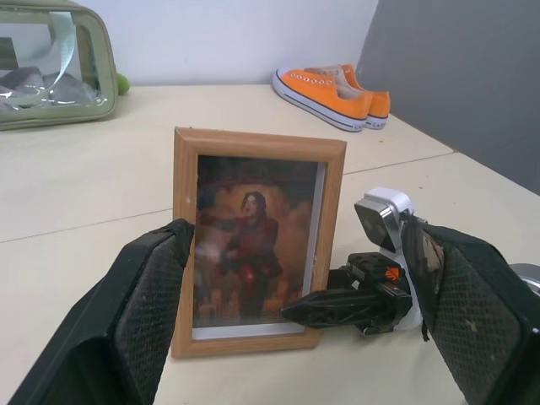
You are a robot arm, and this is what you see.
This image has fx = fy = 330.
How distant is the surface at (290, 74) from the surface at (292, 99)?
[1] 13.5 cm [2] 6.2 cm [3] 2.8 cm
[2]

Say how far the surface at (62, 15) is from the surface at (229, 311).
[1] 144.7 cm [2] 26.5 cm [3] 46.7 cm [4] 82.2 cm
[3]

distance from camera to the surface at (229, 311)?
[1] 45.0 cm [2] 24.3 cm
[2]

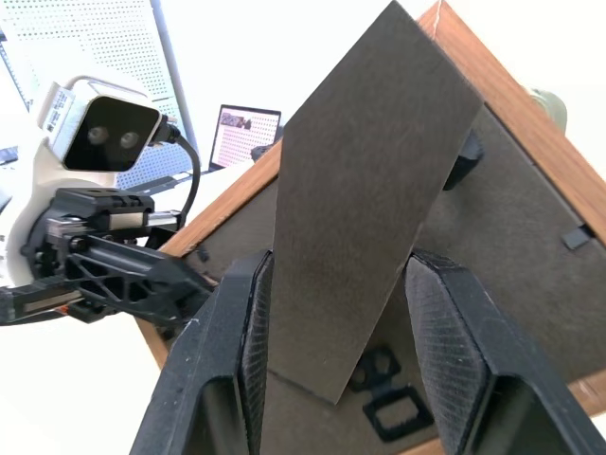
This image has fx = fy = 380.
How distant is the surface at (421, 112) from the surface at (82, 222)?
[1] 7.0 cm [2] 32.2 cm [3] 15.0 cm
[3]

Say how far the surface at (562, 202) is from the surface at (579, 207).
0.5 cm.

distance from camera to the surface at (562, 202)?
[1] 10.7 cm [2] 6.7 cm
[1]

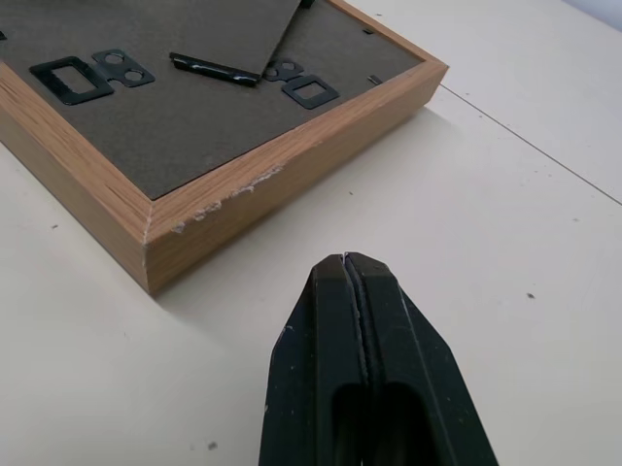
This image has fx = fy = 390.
How distant is the surface at (354, 103) from the surface at (177, 296)?
[1] 10.7 cm [2] 19.3 cm [3] 5.9 cm
[1]

Say how far the surface at (165, 308) is from the surface at (101, 151).
[1] 3.3 cm [2] 4.9 cm [3] 1.5 cm [4] 2.2 cm
[2]

distance from camera to the surface at (101, 151)?
[1] 10.2 cm [2] 6.7 cm
[1]

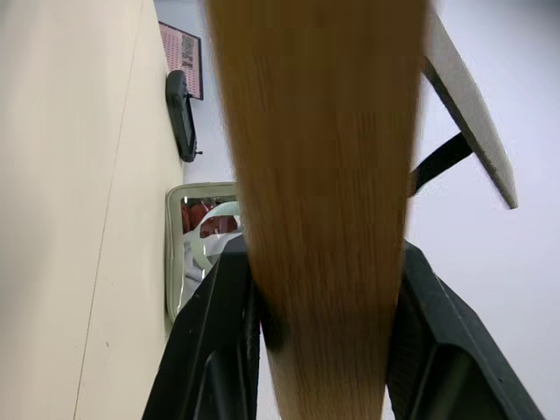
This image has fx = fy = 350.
How distant is the surface at (345, 287) from the surface at (439, 292)?
1.7 cm.

Say how far the surface at (293, 339) is from the surface at (398, 143).
[1] 4.4 cm [2] 2.7 cm
[1]

distance from camera to the surface at (439, 292)?
[1] 1.2 cm [2] 3.6 cm [3] 6.3 cm [4] 2.1 cm
[3]

